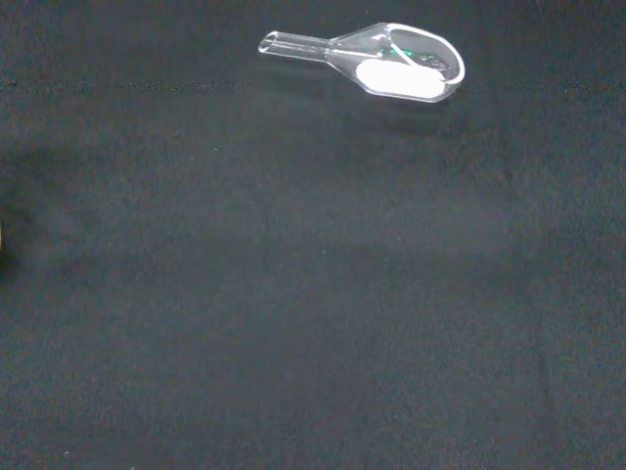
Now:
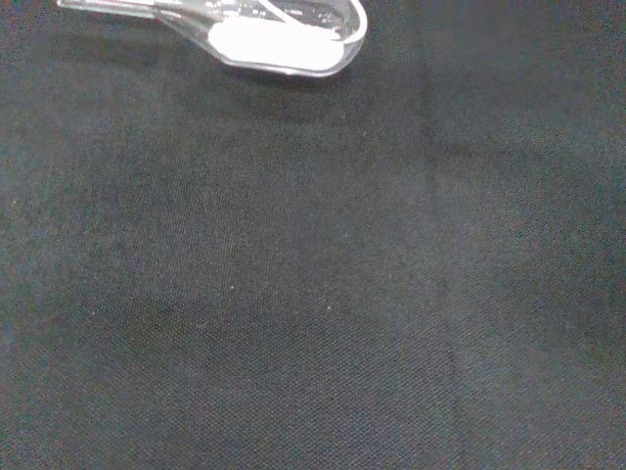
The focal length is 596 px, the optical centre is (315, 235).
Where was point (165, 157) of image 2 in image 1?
[343, 157]
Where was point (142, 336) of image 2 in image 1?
[352, 263]
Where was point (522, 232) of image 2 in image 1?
[564, 207]
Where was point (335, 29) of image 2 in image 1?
[440, 71]
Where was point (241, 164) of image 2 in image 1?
[389, 162]
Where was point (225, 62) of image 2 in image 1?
[369, 92]
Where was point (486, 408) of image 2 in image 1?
[547, 305]
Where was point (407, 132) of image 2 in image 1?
[490, 142]
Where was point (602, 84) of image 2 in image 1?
[611, 110]
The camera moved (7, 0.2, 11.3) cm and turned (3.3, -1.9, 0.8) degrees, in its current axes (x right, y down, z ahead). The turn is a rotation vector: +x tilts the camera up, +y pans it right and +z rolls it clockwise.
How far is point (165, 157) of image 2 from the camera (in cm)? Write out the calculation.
In image 1: (343, 157)
Lens distortion: small
Corrected for the turn = (343, 157) rotated by (-3.3, 1.9, -0.8) degrees = (362, 191)
Parallax in x = 362 − 165 = 197 px
Pixels from centre = 362 − 315 = 47 px
Depth = (focal length × move right − pixels from centre × move ahead) ÷ parallax = (596 × 7 − 47 × 11.3) ÷ 197 = (4172 − 531.1) ÷ 197 = 3640.9 ÷ 197 = 18.5 cm
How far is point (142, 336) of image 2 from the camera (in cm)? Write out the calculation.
In image 1: (352, 263)
Lens distortion: small
Corrected for the turn = (352, 263) rotated by (-3.3, 1.9, -0.8) degrees = (373, 297)
Parallax in x = 373 − 142 = 231 px
Pixels from centre = 373 − 315 = 58 px
Depth = (focal length × move right − pixels from centre × move ahead) ÷ parallax = (596 × 7 − 58 × 11.3) ÷ 231 = (4172 − 655.4) ÷ 231 = 3516.6 ÷ 231 = 15.2 cm
